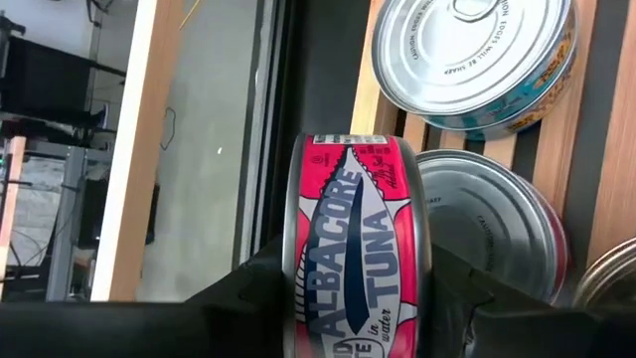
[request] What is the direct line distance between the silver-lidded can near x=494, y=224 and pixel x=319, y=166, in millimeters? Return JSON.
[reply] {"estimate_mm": 84}
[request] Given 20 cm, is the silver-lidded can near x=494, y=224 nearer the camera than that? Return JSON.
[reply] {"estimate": true}
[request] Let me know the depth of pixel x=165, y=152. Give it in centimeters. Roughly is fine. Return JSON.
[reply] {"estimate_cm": 248}
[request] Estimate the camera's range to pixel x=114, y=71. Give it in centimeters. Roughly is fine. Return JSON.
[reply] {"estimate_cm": 291}
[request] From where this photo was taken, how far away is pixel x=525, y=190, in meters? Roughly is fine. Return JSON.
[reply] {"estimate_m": 0.12}
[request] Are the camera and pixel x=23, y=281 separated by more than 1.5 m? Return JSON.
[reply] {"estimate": true}
